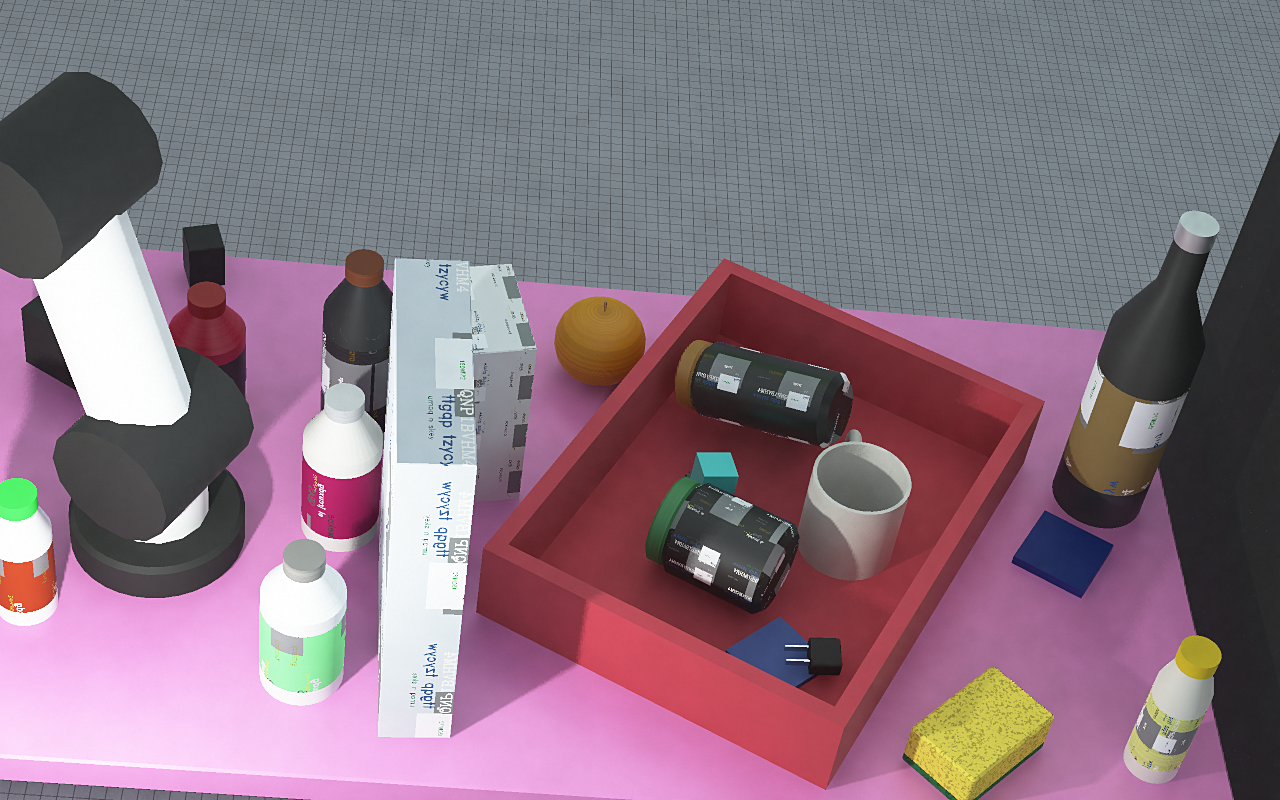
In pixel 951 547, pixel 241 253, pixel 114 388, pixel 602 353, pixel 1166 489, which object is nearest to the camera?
pixel 114 388

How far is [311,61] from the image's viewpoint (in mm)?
3262

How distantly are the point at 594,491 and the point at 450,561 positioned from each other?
34.0 centimetres

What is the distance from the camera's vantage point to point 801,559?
6.042 ft

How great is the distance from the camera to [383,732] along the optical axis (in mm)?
1670

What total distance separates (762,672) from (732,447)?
30.3cm

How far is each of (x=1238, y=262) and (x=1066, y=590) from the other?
366 mm

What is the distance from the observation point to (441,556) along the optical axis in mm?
1537

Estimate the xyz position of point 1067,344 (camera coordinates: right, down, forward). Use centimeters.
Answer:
(38.4, -5.0, 206.7)

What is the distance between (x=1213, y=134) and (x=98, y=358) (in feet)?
7.177

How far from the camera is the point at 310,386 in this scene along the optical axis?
75.48 inches

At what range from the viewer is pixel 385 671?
1619mm

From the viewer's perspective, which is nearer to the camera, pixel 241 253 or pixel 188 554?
pixel 188 554

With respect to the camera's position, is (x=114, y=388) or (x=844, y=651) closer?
(x=114, y=388)

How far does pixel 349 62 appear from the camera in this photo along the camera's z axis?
327.0cm

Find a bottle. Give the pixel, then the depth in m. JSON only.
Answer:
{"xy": [25, 556], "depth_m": 1.654}

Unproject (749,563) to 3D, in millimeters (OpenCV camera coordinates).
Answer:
(83, 124, 1745)

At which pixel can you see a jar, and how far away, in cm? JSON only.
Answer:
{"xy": [722, 544], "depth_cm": 175.2}

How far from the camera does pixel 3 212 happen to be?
5.040 ft
